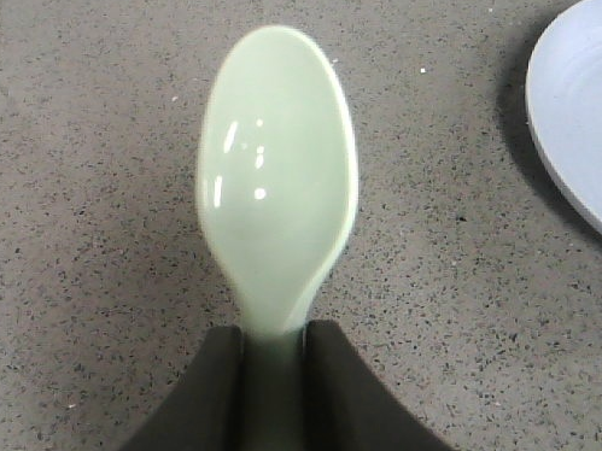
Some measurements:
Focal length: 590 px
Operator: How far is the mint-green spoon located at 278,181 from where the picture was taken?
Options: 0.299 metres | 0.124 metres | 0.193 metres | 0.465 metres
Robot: 0.124 metres
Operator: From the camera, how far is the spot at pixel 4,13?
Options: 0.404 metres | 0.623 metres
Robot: 0.404 metres
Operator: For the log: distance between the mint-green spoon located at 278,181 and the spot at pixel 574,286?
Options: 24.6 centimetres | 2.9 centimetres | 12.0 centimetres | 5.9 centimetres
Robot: 24.6 centimetres
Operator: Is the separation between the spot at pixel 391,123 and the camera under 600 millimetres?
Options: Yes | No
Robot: Yes
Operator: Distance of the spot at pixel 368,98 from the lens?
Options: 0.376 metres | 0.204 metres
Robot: 0.376 metres
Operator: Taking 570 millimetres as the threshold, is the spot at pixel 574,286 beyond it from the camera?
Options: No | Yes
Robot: No
